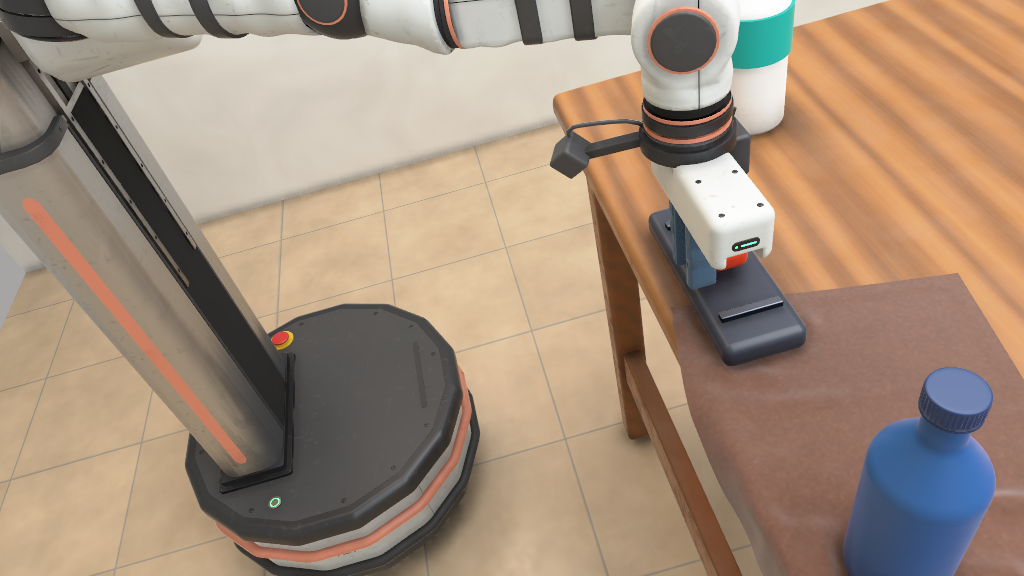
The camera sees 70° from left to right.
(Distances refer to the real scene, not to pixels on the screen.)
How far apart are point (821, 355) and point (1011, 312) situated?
0.151 m

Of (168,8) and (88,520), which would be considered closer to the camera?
(168,8)

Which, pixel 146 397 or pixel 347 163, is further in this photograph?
pixel 347 163

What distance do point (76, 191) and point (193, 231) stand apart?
281mm

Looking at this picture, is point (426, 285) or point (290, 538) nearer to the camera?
point (290, 538)

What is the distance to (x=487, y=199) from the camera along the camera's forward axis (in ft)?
6.632

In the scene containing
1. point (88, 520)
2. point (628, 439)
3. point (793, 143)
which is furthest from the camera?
point (88, 520)

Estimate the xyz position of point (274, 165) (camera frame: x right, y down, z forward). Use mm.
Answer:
(-691, -356, 2135)

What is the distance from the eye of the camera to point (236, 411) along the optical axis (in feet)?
3.587

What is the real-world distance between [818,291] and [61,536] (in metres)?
1.544

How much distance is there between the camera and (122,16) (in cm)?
58.5

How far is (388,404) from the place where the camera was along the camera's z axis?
1256mm

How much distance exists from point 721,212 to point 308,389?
1006 mm

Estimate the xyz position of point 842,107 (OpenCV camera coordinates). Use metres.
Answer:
(0.364, -0.199, 0.807)

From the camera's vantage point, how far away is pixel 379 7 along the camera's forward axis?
54.1 cm

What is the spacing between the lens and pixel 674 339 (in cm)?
62.9

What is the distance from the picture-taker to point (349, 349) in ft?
4.486

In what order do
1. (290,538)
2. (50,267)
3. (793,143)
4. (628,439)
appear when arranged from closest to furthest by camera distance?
(793,143)
(50,267)
(290,538)
(628,439)

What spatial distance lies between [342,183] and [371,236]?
30.6 centimetres

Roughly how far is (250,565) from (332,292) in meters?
0.715

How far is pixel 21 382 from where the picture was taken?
6.075ft

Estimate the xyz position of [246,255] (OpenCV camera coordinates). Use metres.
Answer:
(-0.743, -0.091, 2.052)

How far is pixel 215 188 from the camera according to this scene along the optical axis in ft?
7.040
